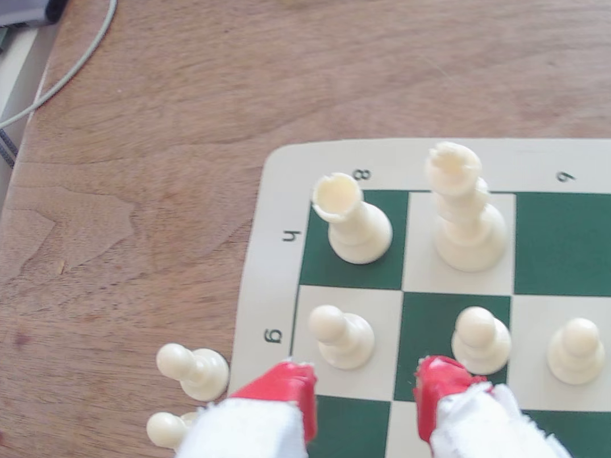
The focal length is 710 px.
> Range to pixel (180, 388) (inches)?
9.9in.
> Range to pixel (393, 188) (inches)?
10.0in.
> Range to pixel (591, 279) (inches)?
8.6in.
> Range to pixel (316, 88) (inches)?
11.1in.
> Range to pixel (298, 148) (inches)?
10.8in.
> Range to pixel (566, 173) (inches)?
9.2in.
